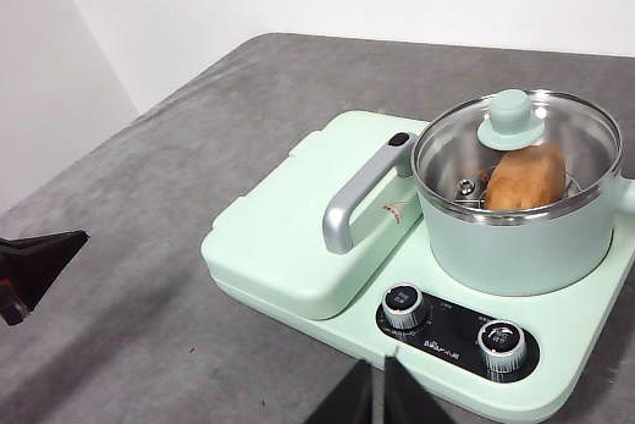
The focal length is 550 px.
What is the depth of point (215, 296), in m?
0.59
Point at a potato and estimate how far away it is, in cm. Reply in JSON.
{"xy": [524, 181], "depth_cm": 40.9}
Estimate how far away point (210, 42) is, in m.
1.23
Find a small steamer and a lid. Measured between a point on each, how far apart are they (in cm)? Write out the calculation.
Small steamer: at (518, 241), depth ≈ 39.2 cm
Lid: at (514, 137), depth ≈ 40.2 cm
Gap in the image plane ≈ 7.6 cm
Depth gap = 40.2 − 39.2 = 1.0 cm
Total distance = √(gap in the image plane² + depth gap²) = √(7.6² + 1.0²) = 7.7 cm
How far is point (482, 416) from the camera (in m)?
0.40
